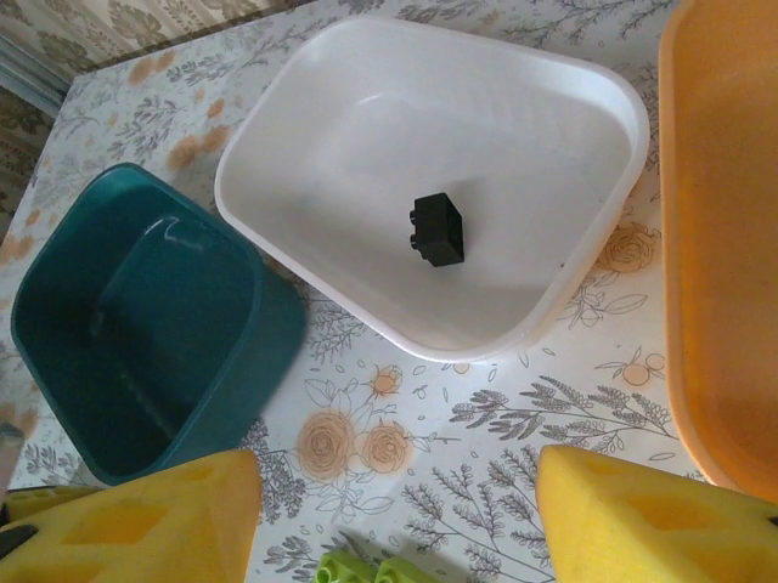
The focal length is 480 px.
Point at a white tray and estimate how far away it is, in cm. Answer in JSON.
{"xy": [328, 120], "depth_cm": 36.3}
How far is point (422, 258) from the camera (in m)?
0.30
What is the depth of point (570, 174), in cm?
27.6
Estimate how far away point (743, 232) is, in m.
0.23
